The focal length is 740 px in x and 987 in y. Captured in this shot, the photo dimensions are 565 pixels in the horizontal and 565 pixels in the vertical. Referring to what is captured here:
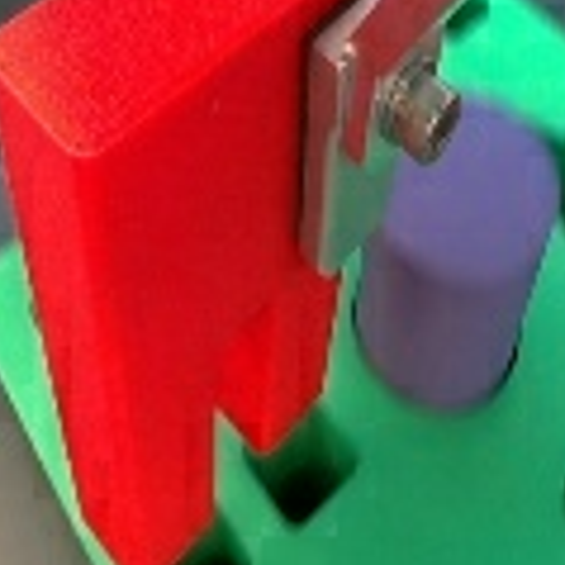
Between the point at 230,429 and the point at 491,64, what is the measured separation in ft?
0.502

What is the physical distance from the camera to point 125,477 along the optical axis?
0.466ft

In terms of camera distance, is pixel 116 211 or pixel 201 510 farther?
pixel 201 510

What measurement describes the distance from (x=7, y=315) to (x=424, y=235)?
13.9 centimetres

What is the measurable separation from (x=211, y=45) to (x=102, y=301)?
0.033 meters

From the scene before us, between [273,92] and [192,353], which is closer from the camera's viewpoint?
[273,92]

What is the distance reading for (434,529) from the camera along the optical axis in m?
0.207

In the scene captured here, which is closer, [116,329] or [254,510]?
[116,329]

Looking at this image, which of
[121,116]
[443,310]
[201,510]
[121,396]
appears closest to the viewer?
[121,116]

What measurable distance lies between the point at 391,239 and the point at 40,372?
116 millimetres

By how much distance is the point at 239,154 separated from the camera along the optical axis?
4.62 inches

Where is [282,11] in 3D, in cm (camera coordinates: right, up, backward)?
(0.0, 3.0, -11.0)

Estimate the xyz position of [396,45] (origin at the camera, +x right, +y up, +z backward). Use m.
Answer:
(0.018, 0.028, -0.117)

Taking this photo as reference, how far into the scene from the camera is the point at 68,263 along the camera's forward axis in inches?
4.33

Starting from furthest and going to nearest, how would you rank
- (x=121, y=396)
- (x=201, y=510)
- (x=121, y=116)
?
(x=201, y=510)
(x=121, y=396)
(x=121, y=116)

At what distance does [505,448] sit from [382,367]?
40 millimetres

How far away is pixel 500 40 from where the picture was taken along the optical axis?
0.297 metres

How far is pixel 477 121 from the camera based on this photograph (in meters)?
0.207

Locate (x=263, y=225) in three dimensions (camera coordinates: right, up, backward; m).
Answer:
(-0.004, 0.008, -0.133)

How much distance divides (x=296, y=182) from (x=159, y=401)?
39 mm

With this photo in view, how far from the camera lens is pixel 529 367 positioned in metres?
0.230

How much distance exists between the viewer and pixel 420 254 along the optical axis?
0.188 meters

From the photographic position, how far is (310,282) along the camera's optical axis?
15.8 cm
